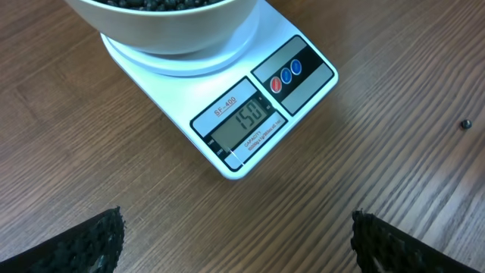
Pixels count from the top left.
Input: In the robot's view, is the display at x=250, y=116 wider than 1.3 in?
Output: No.
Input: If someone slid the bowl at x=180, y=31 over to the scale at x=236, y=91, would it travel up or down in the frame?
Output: down
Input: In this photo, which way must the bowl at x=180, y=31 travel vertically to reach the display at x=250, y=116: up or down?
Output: down
